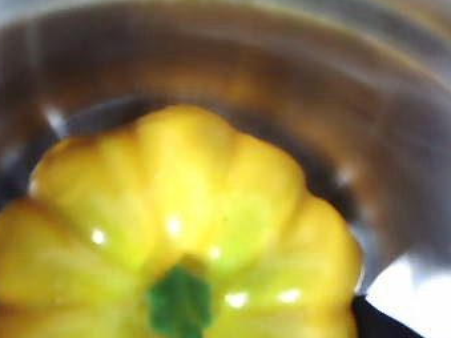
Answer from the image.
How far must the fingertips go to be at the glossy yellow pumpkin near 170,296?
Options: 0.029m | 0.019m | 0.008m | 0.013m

0.029m

